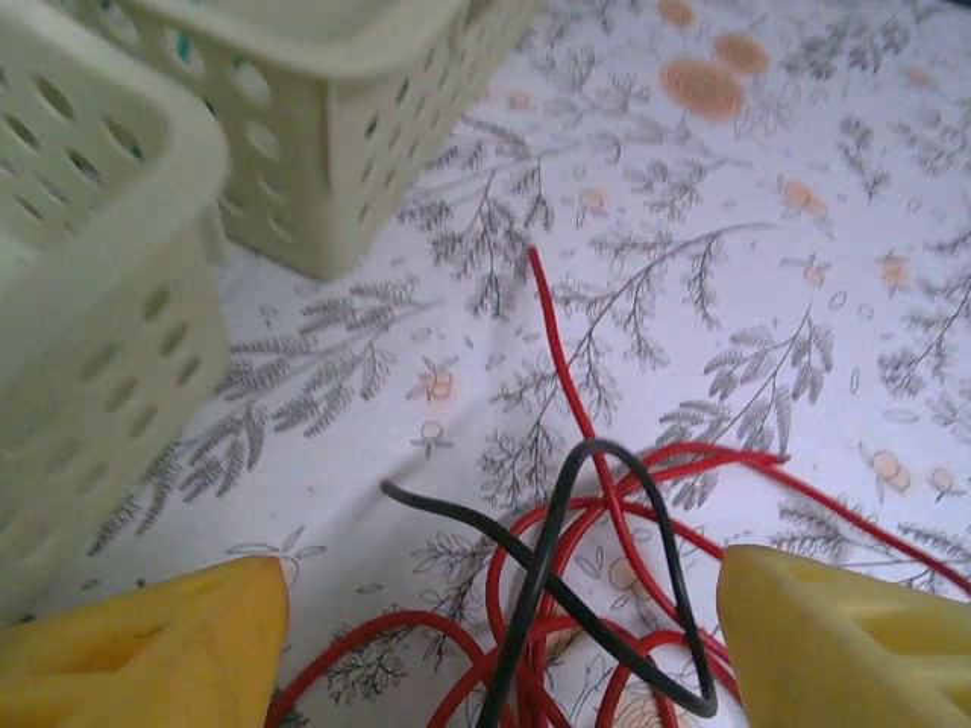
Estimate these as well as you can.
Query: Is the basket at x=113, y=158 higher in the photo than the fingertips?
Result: Yes.
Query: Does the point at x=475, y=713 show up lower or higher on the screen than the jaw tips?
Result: Lower.
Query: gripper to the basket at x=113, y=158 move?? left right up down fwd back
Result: Left 7.3 centimetres, up 5.9 centimetres, forward 4.6 centimetres.
